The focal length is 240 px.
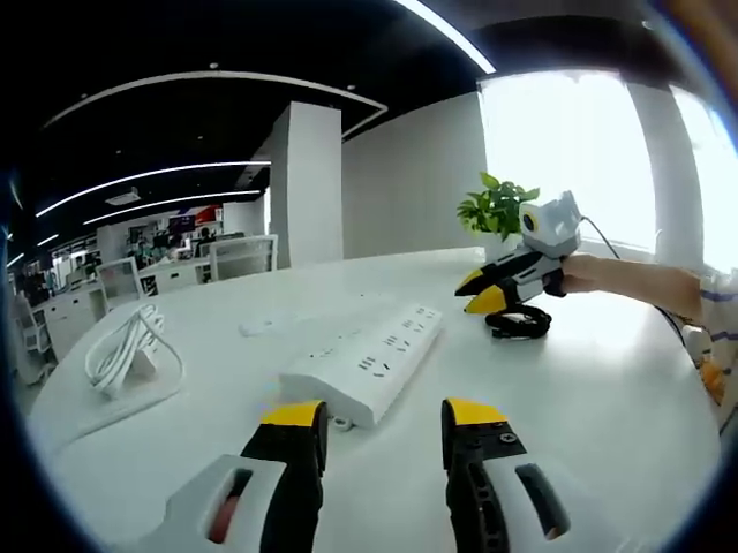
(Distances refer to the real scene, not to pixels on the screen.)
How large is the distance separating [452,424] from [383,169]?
3402 millimetres

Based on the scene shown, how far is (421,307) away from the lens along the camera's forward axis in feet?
1.037

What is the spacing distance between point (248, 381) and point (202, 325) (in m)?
0.221

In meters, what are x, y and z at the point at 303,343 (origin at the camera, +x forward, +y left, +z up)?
(0.283, 0.093, -0.064)

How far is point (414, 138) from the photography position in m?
2.573

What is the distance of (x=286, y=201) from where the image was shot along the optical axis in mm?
2487

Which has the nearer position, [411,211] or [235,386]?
[235,386]

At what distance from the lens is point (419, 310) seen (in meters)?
0.304

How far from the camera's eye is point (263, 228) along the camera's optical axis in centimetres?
452.4

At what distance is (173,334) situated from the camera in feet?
0.939

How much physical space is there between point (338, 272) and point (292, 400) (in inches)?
23.73

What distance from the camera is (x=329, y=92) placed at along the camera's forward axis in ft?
7.041

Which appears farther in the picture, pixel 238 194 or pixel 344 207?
pixel 238 194

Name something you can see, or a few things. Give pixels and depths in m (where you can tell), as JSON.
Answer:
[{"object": "white desk", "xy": [646, 391]}, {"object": "power strip", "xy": [366, 365], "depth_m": 0.182}]

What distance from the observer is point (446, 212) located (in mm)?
2542

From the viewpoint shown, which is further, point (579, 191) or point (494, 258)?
point (579, 191)

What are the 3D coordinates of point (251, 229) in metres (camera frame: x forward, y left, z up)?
(4.443, 2.655, 1.271)

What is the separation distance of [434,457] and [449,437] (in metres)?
0.061
